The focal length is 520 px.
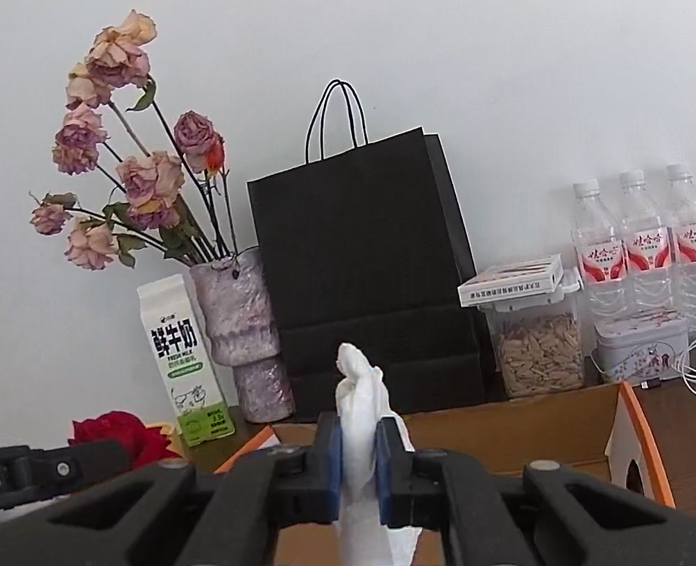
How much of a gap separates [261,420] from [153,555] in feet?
2.22

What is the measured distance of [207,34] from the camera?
2.492 ft

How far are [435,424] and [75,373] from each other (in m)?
0.91

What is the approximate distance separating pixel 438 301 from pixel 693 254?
12.72 inches

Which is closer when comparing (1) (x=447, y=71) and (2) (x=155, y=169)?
(2) (x=155, y=169)

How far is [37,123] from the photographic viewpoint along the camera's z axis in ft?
3.10

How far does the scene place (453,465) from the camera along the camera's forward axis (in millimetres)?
93

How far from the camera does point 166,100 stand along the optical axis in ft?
2.65

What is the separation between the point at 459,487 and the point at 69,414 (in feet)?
4.02

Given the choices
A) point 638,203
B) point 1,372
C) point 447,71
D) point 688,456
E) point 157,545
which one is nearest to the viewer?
point 157,545

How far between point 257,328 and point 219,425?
151 millimetres

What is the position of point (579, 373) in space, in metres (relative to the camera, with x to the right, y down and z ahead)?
(0.261, 0.100, 0.538)

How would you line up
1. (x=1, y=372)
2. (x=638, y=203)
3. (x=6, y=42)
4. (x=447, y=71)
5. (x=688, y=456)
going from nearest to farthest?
(x=688, y=456) → (x=638, y=203) → (x=447, y=71) → (x=6, y=42) → (x=1, y=372)

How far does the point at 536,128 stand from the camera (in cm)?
61.5

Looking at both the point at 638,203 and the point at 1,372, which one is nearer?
the point at 638,203

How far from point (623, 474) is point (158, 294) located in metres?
0.60

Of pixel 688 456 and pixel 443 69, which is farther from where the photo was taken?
pixel 443 69

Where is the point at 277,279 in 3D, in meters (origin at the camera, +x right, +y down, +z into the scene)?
(-0.092, -0.005, 0.666)

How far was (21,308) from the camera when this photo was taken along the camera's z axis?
1.06 m

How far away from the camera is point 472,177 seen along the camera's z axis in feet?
2.16

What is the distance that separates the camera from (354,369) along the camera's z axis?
0.488 feet

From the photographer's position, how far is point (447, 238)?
0.57 meters

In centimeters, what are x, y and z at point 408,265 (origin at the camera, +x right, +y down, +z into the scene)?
(6.9, -2.0, 59.3)
